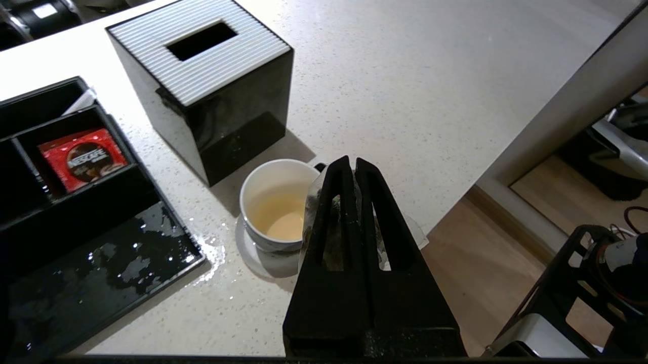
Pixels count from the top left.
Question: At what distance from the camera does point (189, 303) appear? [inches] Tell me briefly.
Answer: Close to 13.9 inches.

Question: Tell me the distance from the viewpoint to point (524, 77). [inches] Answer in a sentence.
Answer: I'd say 24.0 inches.

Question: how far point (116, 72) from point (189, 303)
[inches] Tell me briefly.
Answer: Best guess: 14.2 inches.

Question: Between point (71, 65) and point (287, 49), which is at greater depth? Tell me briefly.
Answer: Point (71, 65).

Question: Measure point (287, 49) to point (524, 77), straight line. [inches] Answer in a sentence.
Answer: My estimate is 19.5 inches.

